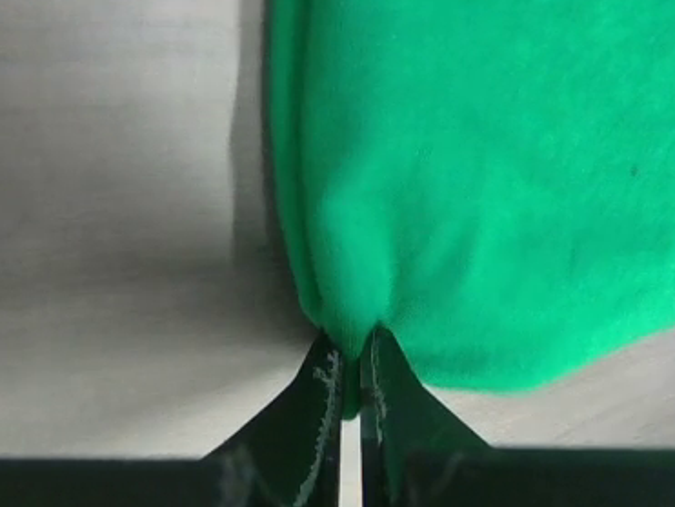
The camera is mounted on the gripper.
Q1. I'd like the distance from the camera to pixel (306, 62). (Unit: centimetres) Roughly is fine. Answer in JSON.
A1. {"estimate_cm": 12}

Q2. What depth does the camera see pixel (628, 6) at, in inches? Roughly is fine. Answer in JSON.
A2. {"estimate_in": 6}

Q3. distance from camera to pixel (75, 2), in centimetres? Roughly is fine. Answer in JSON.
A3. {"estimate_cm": 10}

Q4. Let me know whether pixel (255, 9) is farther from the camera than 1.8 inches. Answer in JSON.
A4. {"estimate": true}

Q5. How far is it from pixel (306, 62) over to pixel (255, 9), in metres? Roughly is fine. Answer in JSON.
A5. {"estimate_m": 0.01}

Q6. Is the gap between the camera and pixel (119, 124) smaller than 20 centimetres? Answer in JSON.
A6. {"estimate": true}

